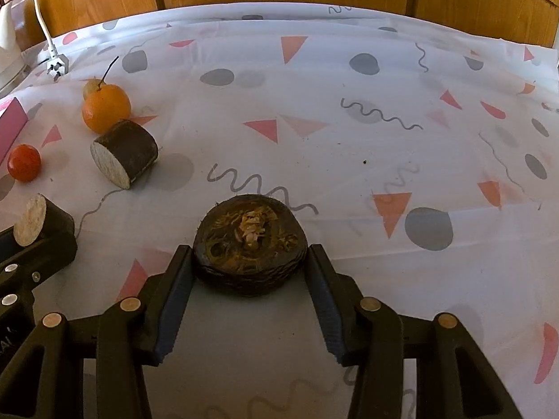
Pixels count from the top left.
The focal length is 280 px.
> Let me know whether the dark round fruit at pixel <251, 242> exceeds 7 cm in width.
no
> depth of the red fruit at pixel <25, 159>
15.5 cm
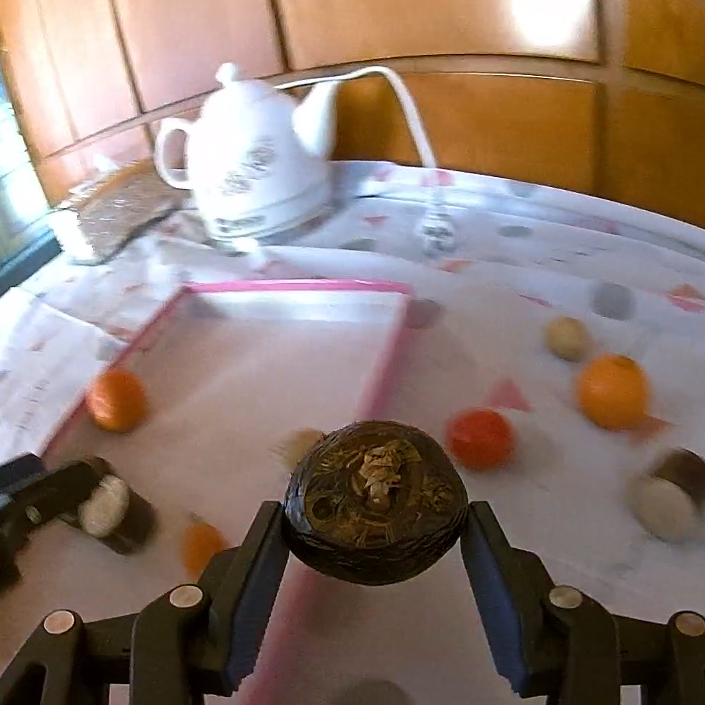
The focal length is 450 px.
> depth of the orange at pixel <610, 388>
20.1 cm
